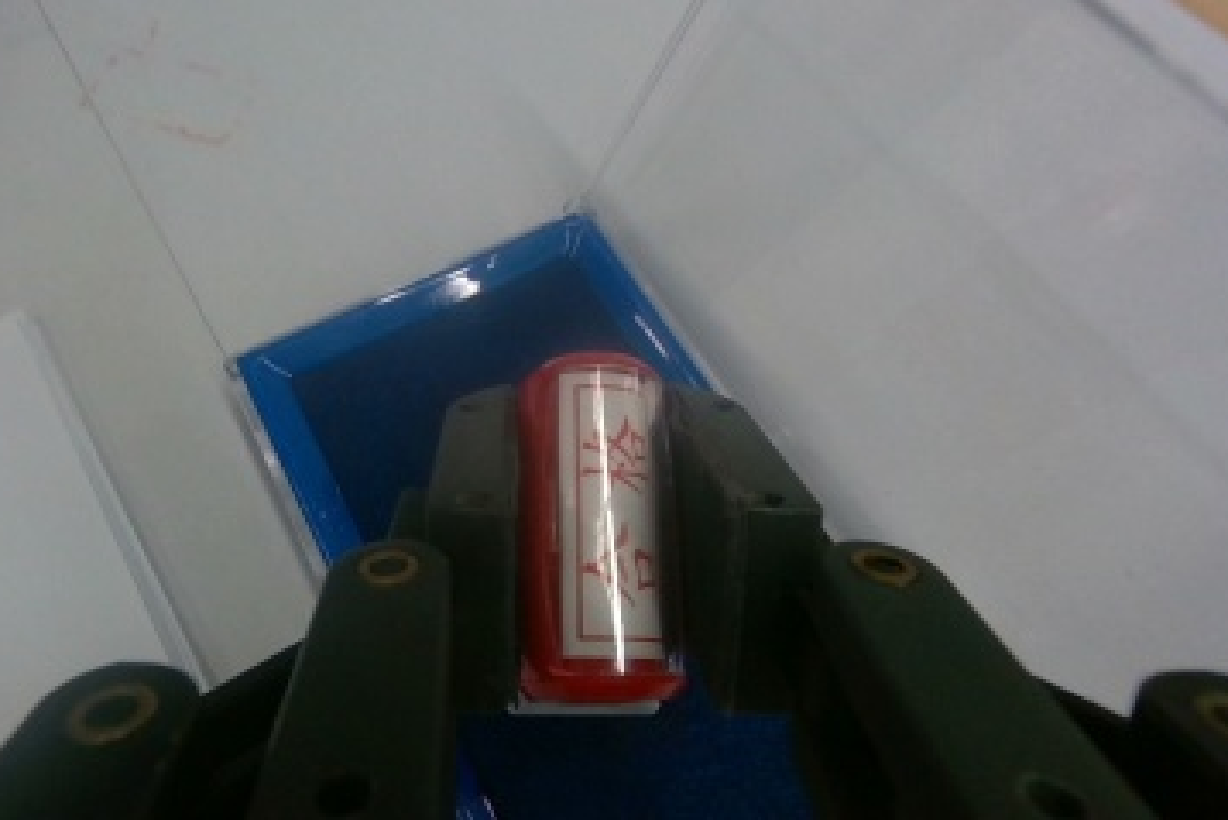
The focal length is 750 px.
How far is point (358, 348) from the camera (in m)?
0.15
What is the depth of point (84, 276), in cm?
17.6
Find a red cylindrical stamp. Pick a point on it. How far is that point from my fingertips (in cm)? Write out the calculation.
Where the fingertips would meet: pixel (582, 450), depth ≈ 11.2 cm
Red cylindrical stamp: pixel (598, 571), depth ≈ 8.3 cm
Forward = object depth − fingertip depth = 8.3 − 11.2 = -2.9 cm
Right of the fingertips ≈ -0.1 cm
Down from the fingertips ≈ 1.2 cm
Distance = √(forward² + right² + down²) = √((-2.9)² + (-0.1)² + 1.2²) = 3.1 cm
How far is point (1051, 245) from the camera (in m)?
0.19
